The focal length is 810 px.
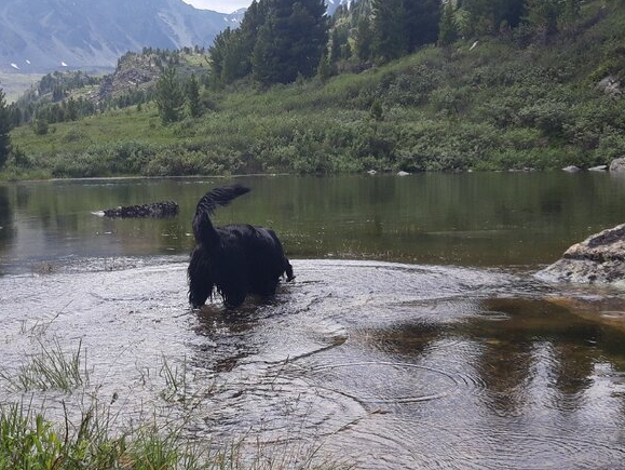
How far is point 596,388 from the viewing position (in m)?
7.32

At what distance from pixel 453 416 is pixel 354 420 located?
81cm

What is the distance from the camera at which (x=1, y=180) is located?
58.0 metres

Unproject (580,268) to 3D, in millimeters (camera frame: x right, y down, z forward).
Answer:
(4194, 532, 13260)

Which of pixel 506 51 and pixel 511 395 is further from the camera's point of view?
pixel 506 51

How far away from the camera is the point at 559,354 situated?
8.50 meters

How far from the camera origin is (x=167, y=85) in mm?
77736

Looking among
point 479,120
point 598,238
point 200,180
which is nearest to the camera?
point 598,238

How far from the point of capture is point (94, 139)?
237 ft

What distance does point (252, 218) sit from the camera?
24.2m

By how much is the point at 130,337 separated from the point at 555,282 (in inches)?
275

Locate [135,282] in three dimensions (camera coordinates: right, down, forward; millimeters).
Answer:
(-2950, 789, 13148)

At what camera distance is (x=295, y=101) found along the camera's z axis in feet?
253

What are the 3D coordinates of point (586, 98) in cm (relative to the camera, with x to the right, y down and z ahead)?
(1903, -953, 5890)

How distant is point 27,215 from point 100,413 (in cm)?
2340

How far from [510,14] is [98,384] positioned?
252ft

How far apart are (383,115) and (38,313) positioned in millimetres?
55586

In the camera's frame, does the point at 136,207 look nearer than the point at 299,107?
Yes

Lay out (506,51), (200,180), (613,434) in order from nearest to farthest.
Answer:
1. (613,434)
2. (200,180)
3. (506,51)

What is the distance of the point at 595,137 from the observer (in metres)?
53.0

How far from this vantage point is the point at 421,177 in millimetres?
46066

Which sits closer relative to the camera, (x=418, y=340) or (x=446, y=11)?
(x=418, y=340)

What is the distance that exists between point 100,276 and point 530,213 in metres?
14.0
